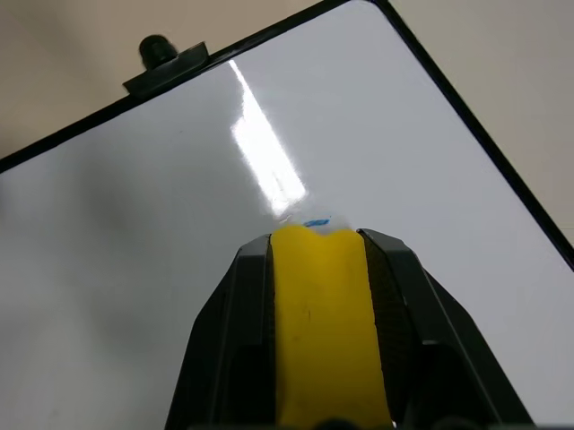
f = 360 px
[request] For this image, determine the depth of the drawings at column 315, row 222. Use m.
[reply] Around 0.116 m.
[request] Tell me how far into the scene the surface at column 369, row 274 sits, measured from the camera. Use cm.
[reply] Around 8.9 cm.
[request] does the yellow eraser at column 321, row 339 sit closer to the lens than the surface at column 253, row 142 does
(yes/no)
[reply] Yes.
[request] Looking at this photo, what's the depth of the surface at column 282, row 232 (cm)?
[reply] Around 9.8 cm.
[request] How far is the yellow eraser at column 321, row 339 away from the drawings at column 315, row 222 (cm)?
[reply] Around 4.4 cm.
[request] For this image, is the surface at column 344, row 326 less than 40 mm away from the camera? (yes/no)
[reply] No.
